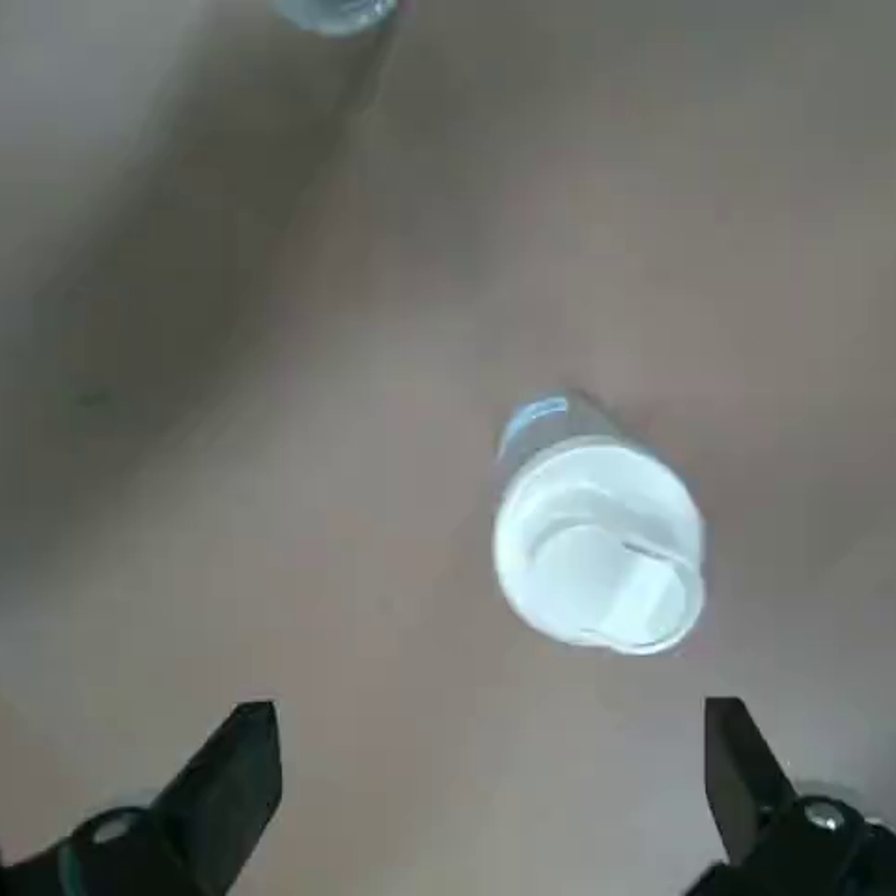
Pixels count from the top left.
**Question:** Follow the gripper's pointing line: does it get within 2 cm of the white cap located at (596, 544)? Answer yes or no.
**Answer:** No

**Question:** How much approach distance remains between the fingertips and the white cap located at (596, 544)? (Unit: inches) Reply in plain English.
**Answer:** In the gripper's forward direction, the gap from the tips to the white cap located at (596, 544) measures 1.5 in.

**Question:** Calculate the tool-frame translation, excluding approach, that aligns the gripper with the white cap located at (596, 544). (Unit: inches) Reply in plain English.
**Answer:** To center the white cap located at (596, 544) on the tool axis, the gripper moves 0.9 in to the right and 1.0 in up.

